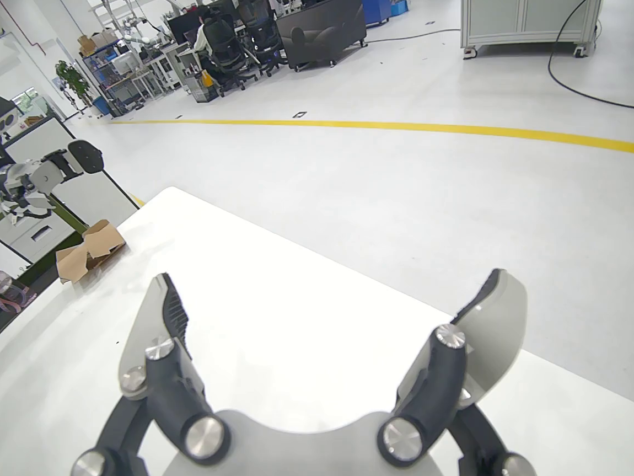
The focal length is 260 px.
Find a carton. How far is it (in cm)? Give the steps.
Location: (102, 240)
Endpoints: (58, 273), (116, 230)
Span in pixels = sqrt((116 - 58)^2 + (273 - 230)^2) = 72 px
True span ≈ 15.4 cm
Distance = focal length * true span / span in pixels = 260 * 15.4 / 72 = 55.6 cm
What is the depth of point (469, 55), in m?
2.305
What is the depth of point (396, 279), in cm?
105.0
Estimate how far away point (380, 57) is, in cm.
304.9
